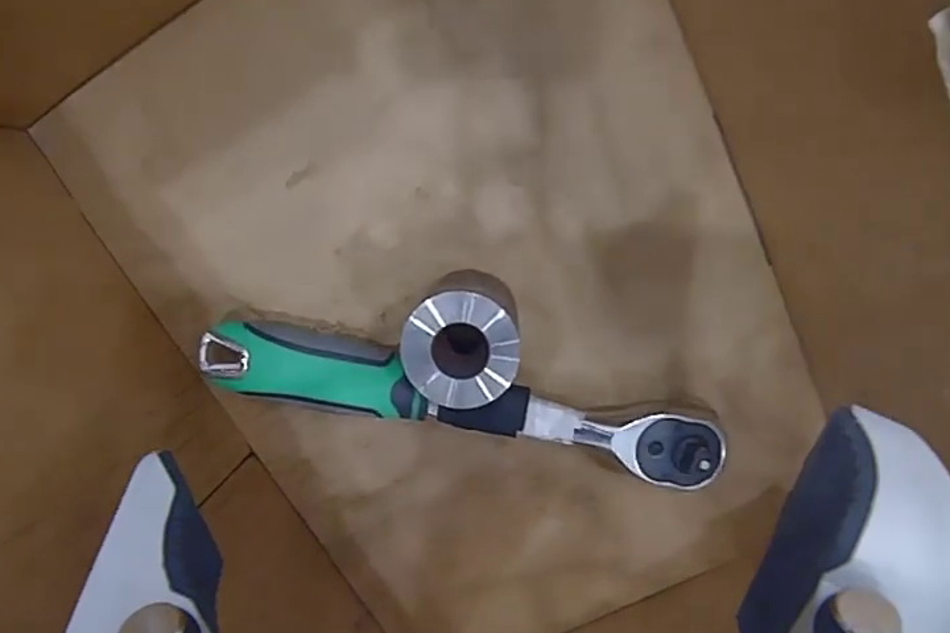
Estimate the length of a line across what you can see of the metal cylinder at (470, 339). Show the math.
True size ≈ 3.9 cm
Opposite edges: (401, 339), (519, 339)
Size in the image = 519 - 401 = 118 px
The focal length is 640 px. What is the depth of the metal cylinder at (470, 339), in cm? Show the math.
Depth = focal length × true size / size in the image = 640 × 3.9 / 118 = 21.2 cm
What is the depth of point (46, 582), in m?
0.163
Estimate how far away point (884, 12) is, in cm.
12.2
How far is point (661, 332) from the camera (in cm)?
24.9
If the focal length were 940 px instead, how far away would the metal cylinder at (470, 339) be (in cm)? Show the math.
Depth = focal length × true size / size in the image = 940 × 3.9 / 118 = 31.1 cm
